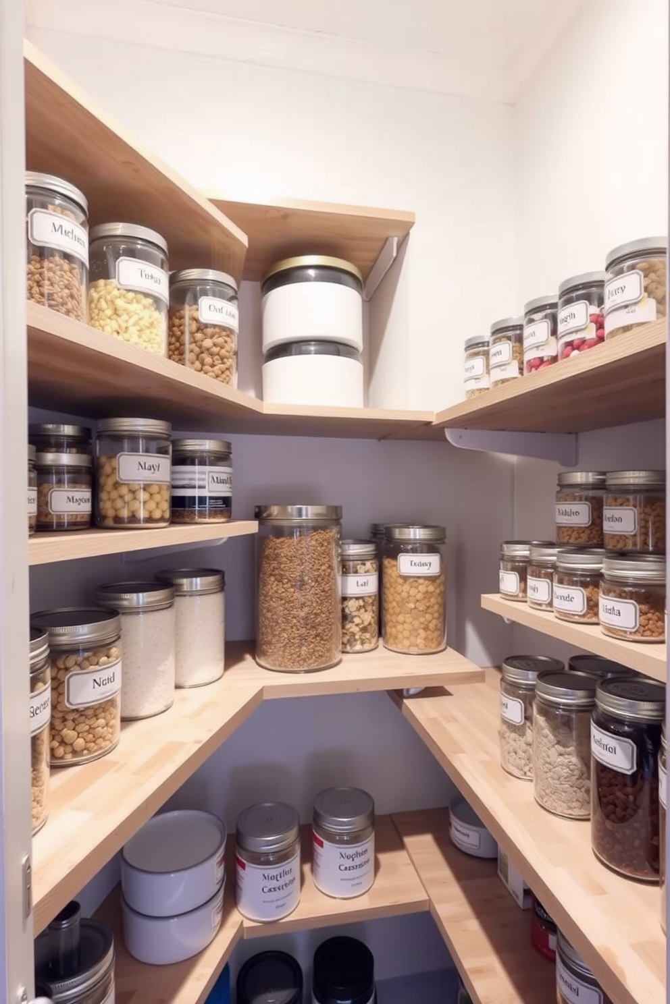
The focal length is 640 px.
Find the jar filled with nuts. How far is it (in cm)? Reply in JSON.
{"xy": [82, 683], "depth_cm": 70.9}
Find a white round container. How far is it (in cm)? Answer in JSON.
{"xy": [174, 862], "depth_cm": 94.1}
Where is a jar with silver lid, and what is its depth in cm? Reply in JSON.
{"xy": [130, 284], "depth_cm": 75.3}
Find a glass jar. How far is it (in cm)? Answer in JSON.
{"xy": [40, 726], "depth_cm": 60.8}
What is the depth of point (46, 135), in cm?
71.4
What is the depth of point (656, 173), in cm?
87.2
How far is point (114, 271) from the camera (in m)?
0.755
